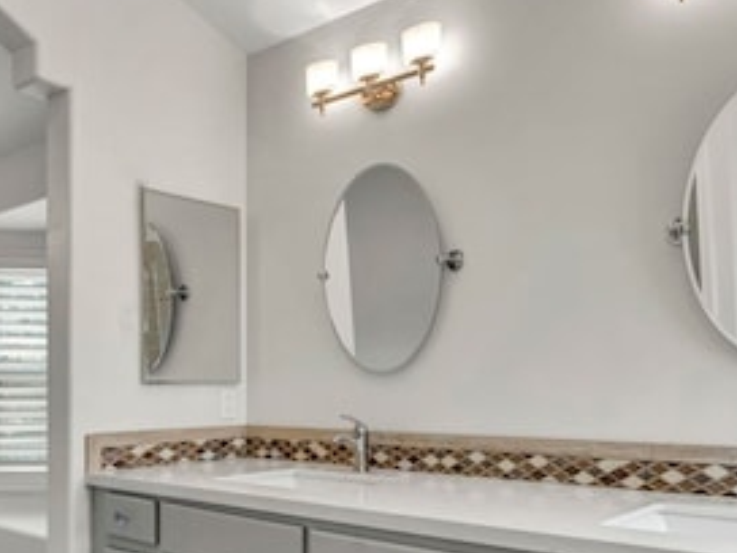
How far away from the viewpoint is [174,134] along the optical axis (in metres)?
2.95

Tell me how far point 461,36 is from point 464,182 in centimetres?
46

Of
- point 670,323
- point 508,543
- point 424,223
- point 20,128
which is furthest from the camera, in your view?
point 20,128

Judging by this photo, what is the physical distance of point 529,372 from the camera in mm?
2260

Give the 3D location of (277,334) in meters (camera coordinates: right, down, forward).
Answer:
(-0.34, 0.23, 2.99)

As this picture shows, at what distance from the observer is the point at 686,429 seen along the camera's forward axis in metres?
1.93

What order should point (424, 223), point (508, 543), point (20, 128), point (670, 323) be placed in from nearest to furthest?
point (508, 543)
point (670, 323)
point (424, 223)
point (20, 128)

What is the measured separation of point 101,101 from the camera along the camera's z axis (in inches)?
108

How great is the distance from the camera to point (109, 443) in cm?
260

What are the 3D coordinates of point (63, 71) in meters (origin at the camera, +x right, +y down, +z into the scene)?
(-0.95, -0.62, 2.65)

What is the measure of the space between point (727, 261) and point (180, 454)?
1.93 m

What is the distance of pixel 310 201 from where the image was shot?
116 inches

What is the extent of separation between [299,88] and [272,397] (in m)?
1.15

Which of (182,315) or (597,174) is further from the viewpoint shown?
(182,315)

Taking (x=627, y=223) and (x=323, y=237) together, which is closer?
(x=627, y=223)

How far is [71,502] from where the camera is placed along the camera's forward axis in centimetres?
251

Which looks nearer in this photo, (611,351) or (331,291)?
(611,351)

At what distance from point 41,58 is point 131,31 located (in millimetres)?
366

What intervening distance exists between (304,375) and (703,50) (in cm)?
167

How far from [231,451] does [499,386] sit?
117cm

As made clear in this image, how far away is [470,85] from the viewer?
252 centimetres

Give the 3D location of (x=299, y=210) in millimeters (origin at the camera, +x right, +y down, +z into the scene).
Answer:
(-247, -228, 2983)

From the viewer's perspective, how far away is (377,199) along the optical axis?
272 cm
